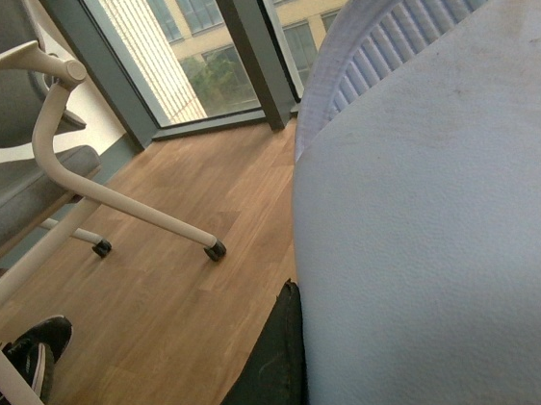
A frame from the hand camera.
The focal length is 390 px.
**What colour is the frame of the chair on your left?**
The chair's frame is white or off-white.

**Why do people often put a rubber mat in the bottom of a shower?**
It gives the feet more grip so people are less likely to slip on the wet surface.

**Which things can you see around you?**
A chair, a pale blue slipper-like item, a dark shoe, windows and a wooden floor

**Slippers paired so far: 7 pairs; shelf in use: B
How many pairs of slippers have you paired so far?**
7 pairs

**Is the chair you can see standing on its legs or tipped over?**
Standing on its legs

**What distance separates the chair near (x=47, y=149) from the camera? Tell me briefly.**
Around 0.648 metres.

